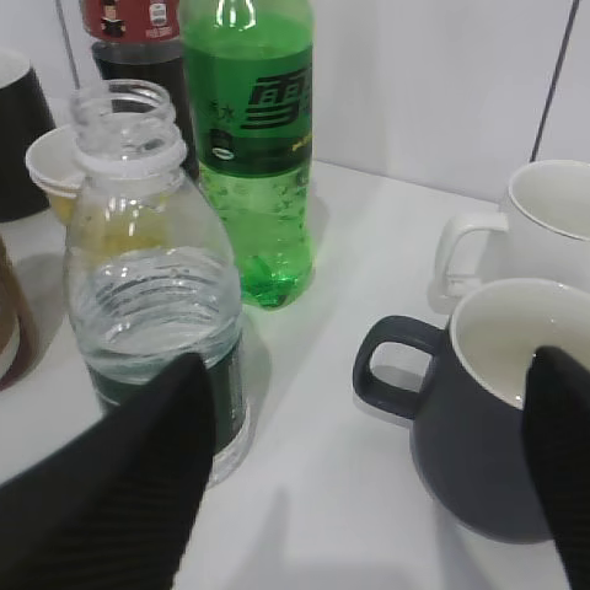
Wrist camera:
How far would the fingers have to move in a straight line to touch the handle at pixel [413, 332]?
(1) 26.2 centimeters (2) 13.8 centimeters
(2) 13.8 centimeters
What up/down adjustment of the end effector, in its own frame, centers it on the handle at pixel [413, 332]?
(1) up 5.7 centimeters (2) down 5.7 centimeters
(2) down 5.7 centimeters
